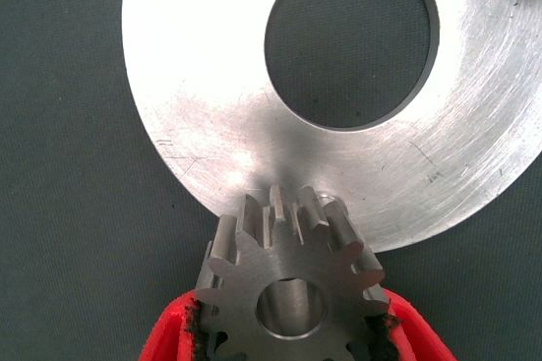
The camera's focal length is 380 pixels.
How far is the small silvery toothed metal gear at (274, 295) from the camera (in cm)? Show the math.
True size: about 3.8 cm
Edges: (216, 333), (361, 240)
Apparent size = sqrt((361 - 216)^2 + (333 - 240)^2) = 172 px
Depth = focal length * true size / apparent size = 380 * 3.8 / 172 = 8.4 cm
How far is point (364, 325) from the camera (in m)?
0.082
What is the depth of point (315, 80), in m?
0.121
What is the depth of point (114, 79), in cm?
12.3
